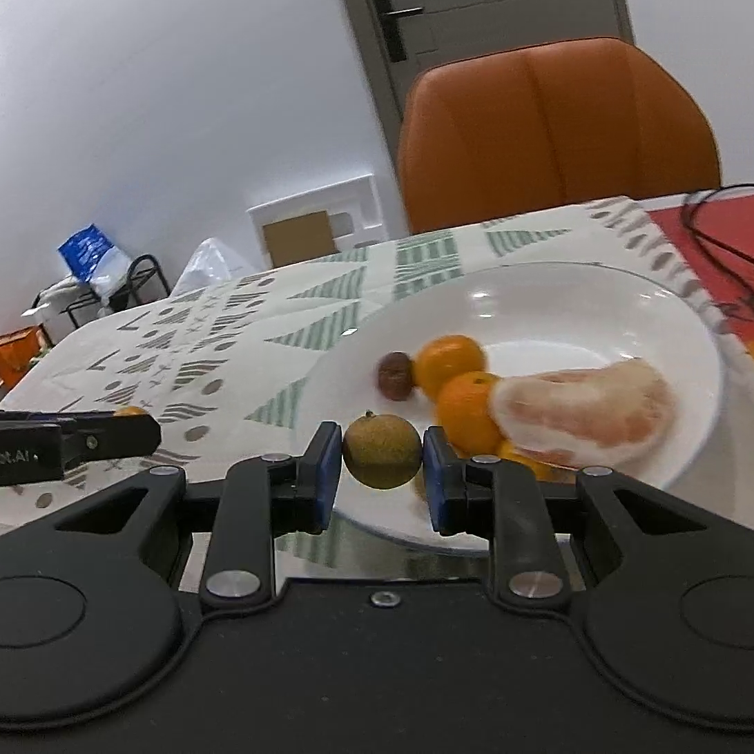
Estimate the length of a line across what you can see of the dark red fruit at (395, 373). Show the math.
Actual size ≈ 2.7 cm
Edges: (395, 351), (395, 401)
Apparent size = 401 − 351 = 50 px
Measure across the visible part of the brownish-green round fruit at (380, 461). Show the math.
Actual size ≈ 2.0 cm
Edges: (376, 489), (388, 414)
Apparent size = √((388 − 376)² + (489 − 414)²) = 76 px
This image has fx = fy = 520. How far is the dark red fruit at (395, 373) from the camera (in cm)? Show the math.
Depth = focal length × actual size ÷ apparent size = 520 × 2.7 ÷ 50 = 28.1 cm
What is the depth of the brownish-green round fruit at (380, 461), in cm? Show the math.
Depth = focal length × actual size ÷ apparent size = 520 × 2.0 ÷ 76 = 13.7 cm
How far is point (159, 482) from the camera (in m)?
0.082
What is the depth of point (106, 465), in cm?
30.7
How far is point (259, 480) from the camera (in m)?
0.085
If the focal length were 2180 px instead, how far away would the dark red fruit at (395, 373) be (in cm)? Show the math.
Depth = focal length × actual size ÷ apparent size = 2180 × 2.7 ÷ 50 = 117.7 cm
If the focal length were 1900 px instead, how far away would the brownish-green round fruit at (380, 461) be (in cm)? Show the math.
Depth = focal length × actual size ÷ apparent size = 1900 × 2.0 ÷ 76 = 50.0 cm
